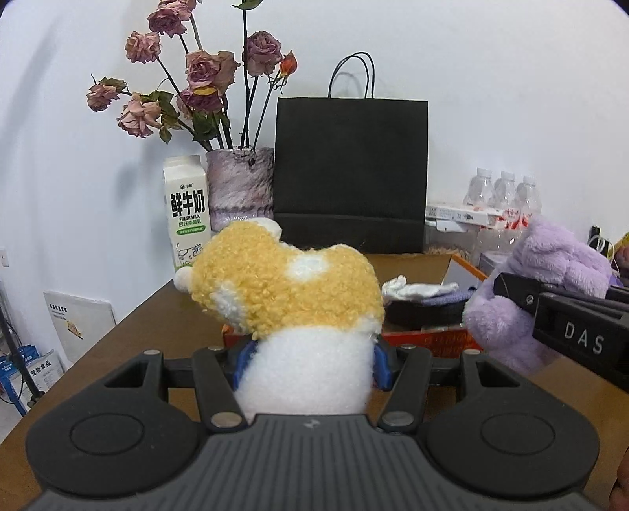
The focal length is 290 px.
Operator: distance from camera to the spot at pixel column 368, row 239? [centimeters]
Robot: 48.4
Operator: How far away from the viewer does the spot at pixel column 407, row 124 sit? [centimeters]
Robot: 41.4
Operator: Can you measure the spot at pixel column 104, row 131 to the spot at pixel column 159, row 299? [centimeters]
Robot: 50.7
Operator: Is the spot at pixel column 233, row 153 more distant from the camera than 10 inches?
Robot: Yes.
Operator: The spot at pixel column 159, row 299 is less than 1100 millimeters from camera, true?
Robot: Yes.
